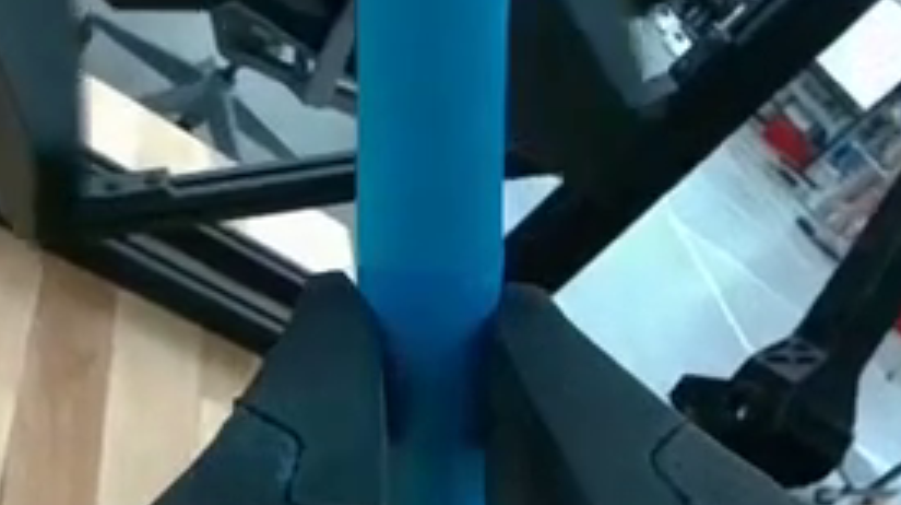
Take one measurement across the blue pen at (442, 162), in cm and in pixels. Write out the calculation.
Actual span ≈ 1.2 cm
Edges: (358, 162), (502, 162)
Apparent span = 502 - 358 = 144 px
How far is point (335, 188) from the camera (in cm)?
54.8
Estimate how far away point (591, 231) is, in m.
0.584
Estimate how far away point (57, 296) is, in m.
0.530
